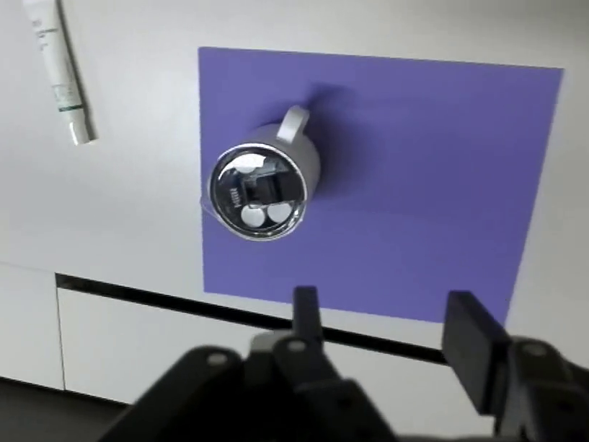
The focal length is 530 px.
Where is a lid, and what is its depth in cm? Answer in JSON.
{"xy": [260, 188], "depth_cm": 43.8}
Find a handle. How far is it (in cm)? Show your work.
Position in the image: (293, 123)
Edges: (286, 141), (301, 107)
Apparent size = sqrt((301 - 286)**2 + (141 - 107)**2) = 37 px
Actual size ~ 3.1 cm
Distance = focal length * actual size / apparent size = 530 * 3.1 / 37 = 44.4 cm
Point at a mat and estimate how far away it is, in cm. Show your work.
Position in the image: (402, 237)
Edges: (363, 312), (380, 58)
Apparent size = sqrt((380 - 363)**2 + (312 - 58)**2) = 255 px
Actual size ~ 25.6 cm
Distance = focal length * actual size / apparent size = 530 * 25.6 / 255 = 53.2 cm
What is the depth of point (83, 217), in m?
0.589
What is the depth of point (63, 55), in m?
0.509
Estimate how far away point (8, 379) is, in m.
0.715
